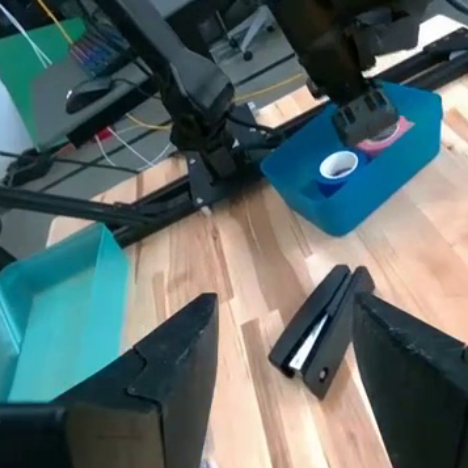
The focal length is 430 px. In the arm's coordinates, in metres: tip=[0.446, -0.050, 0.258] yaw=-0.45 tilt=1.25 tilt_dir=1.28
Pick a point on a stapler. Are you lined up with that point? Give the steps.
Stapler: at (321, 327)
Spot straight below the gripper: below the image
Offset right in the image ~ -0.051 m
Offset up in the image ~ 0.162 m
Image right, in the arm's axes = (cos(yaw), sin(yaw)) = (cos(-0.45), sin(-0.45)) = (0.900, -0.435)
Image up, in the arm's axes = (-sin(yaw), cos(yaw)) = (0.435, 0.900)
Move = offset right * image right + offset up * image up = -0.051 * (0.900, -0.435) + 0.162 * (0.435, 0.900) = (0.025, 0.168) m
New position = tip + move = (0.446, -0.050) + (0.025, 0.168) = (0.471, 0.118) m
Distance to move = sqrt(0.025**2 + 0.168**2) = 0.170 m
Lined up (within 0.02 m)? 0.170 >= 0.02, so no
